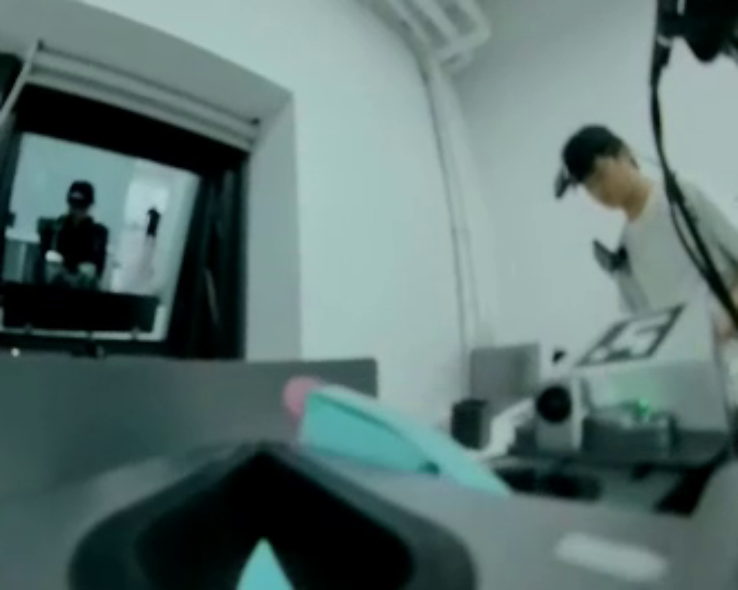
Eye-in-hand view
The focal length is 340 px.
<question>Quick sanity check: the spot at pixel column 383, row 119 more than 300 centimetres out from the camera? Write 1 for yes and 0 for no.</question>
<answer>0</answer>
